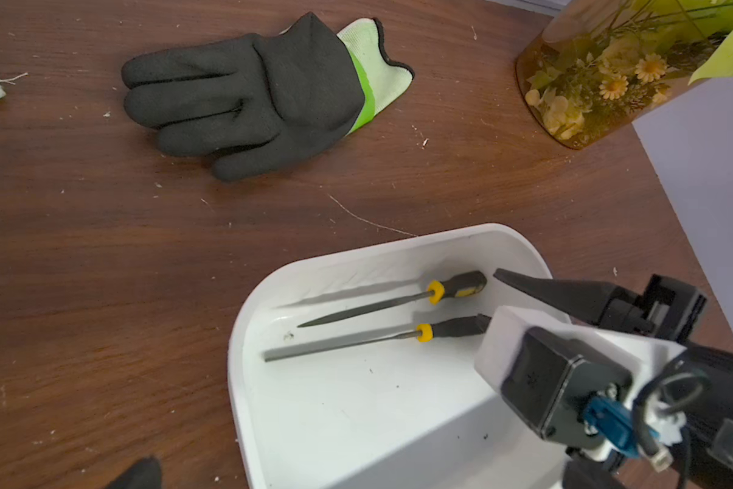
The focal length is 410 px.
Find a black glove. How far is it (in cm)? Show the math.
Position in the image: (253, 98)
Edge pixels: (255, 34), (288, 167)
Apparent span = √((288 − 255)² + (167 − 34)²) = 137 px
Physical span ≈ 10.4 cm
Depth = focal length × physical span ÷ apparent span = 410 × 10.4 ÷ 137 = 31.1 cm
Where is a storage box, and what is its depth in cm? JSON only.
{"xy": [240, 394], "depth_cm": 18.0}
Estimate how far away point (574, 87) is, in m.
0.462
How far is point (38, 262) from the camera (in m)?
0.219
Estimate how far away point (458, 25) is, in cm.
48.9
